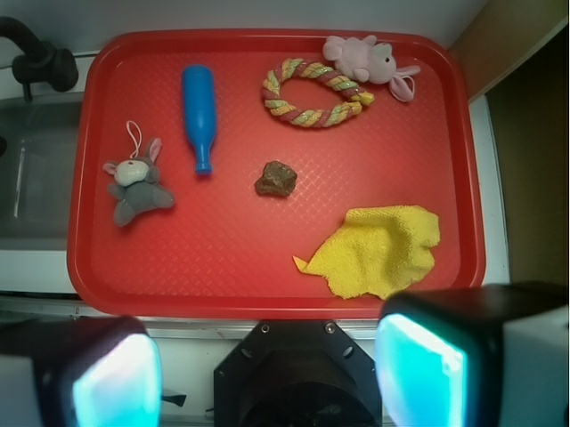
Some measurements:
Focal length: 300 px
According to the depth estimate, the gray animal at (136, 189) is 27.0 cm from the camera.
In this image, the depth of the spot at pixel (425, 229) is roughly 27.1 cm.
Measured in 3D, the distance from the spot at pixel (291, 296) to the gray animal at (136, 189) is 18.0 cm.
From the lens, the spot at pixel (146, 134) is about 30.8 cm away.
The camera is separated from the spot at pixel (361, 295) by 29.0 cm.
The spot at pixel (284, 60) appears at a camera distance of 32.0 cm.
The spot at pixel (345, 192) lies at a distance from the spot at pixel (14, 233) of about 39.0 cm.
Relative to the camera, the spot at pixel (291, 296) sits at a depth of 29.0 cm.
